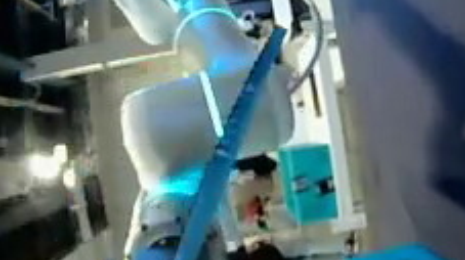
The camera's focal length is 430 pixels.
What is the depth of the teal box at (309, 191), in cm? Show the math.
Physical size: about 29.0 cm
Edges: (303, 146), (313, 221)
Apparent size = sqrt((313 - 303)^2 + (221 - 146)^2) = 76 px
Distance = focal length * physical size / apparent size = 430 * 29.0 / 76 = 164.1 cm
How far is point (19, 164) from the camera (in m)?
5.494
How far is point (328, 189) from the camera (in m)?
1.621
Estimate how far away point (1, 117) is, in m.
5.171
